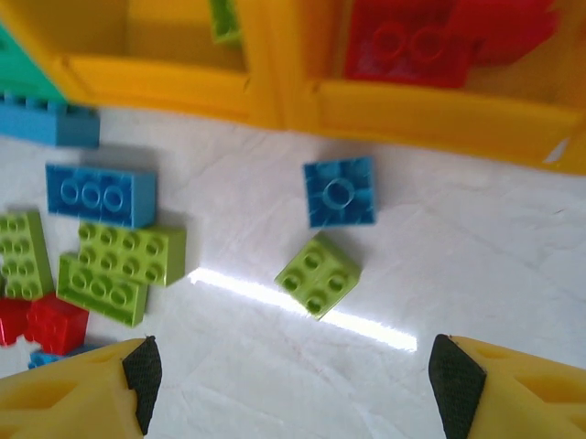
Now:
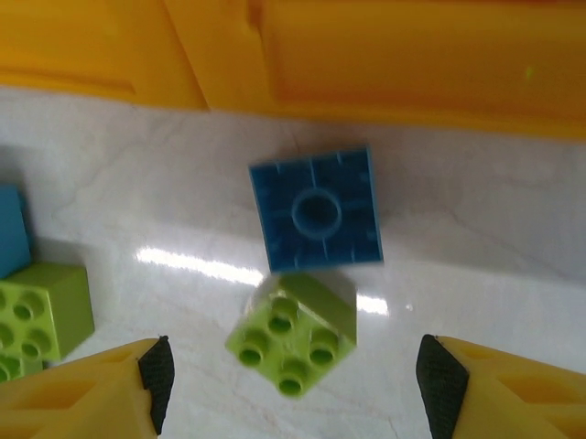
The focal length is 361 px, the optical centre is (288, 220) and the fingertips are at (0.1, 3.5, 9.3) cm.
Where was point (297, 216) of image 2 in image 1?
[327, 194]
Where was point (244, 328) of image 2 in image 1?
[289, 267]
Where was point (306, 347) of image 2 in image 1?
[326, 280]
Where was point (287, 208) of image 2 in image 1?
[321, 191]
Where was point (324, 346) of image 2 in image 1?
[338, 280]
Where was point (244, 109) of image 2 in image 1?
[305, 131]
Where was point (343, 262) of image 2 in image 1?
[351, 223]
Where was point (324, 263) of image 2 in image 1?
[340, 223]
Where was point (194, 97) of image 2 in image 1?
[279, 123]
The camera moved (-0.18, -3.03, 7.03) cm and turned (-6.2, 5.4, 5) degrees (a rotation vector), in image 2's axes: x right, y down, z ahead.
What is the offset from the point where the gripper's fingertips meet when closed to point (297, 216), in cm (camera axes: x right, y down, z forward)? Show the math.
In image 1: (327, 194)
Lens distortion: small
With the camera's turn undone = (327, 194) rotated by (6.2, -5.4, -5) degrees = (289, 153)
Shift in y = 153 - 216 = -63 px
Pixels from centre = 153 - 220 = -67 px
Depth = (focal length · move down - pixels from centre · move ahead) / shift = (361 · (-3.03) - (-67) · 7.03) / (-63) = (-1093.83 - (-471.01)) / (-63) = -622.82 / (-63) = 9.9 cm
Right of the camera = (x - centre x) · depth / focal length = (297 - 288) · 9.9 / 361 = 0.2 cm
Down from the camera = (y - centre y) · depth / focal length = (216 - 220) · 9.9 / 361 = -0.1 cm
From the fingertips = (right, down, depth) - fingertips = (0.2, -0.1, 9.9) - (0.1, 3.5, 9.3) = (0.1, -3.6, 0.6) cm
Is that point where the fingertips would close? no
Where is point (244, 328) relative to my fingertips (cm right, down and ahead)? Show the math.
In image 1: (289, 267)
Lens distortion: small
With the camera's turn undone = (289, 267) rotated by (6.2, -5.4, -5) degrees = (257, 229)
Shift in y = 229 - 328 = -99 px
Pixels from centre = 229 - 220 = 9 px
Depth = (focal length · move down - pixels from centre · move ahead) / shift = (361 · (-3.03) - 9 · 7.03) / (-99) = (-1093.83 - 63.27) / (-99) = -1157.1 / (-99) = 11.7 cm
Right of the camera = (x - centre x) · depth / focal length = (244 - 288) · 11.7 / 361 = -1.4 cm
Down from the camera = (y - centre y) · depth / focal length = (328 - 220) · 11.7 / 361 = 3.5 cm
From the fingertips = (right, down, depth) - fingertips = (-1.4, 3.5, 11.7) - (0.1, 3.5, 9.3) = (-1.5, 0.0, 2.4) cm
Is that point where the fingertips would close? no
